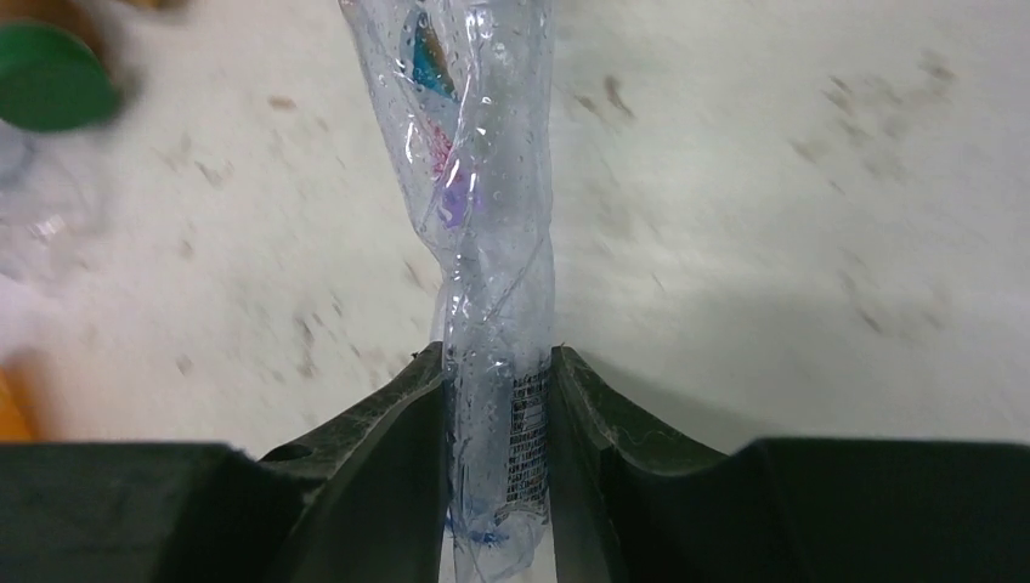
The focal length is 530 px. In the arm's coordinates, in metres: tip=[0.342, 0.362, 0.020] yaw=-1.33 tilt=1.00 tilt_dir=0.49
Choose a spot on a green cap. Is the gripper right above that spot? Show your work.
Green cap: at (58, 96)
Spot straight below the gripper: (500, 355)
Gap right in the picture ≈ -0.183 m
Gap up in the picture ≈ 0.101 m
Picture right, in the arm's axes = (cos(yaw), sin(yaw)) = (cos(-1.33), sin(-1.33)) = (0.238, -0.971)
Picture up, in the arm's axes = (-sin(yaw), cos(yaw)) = (0.971, 0.238)
Move = gap right · picture right + gap up · picture up = -0.183 · (0.238, -0.971) + 0.101 · (0.971, 0.238) = (0.055, 0.202) m
New position = tip + move = (0.342, 0.362) + (0.055, 0.202) = (0.397, 0.564) m
Length of the move = √(0.055² + 0.202²) = 0.209 m
Lined up (within 0.02 m)? 0.209 ≥ 0.02, so no
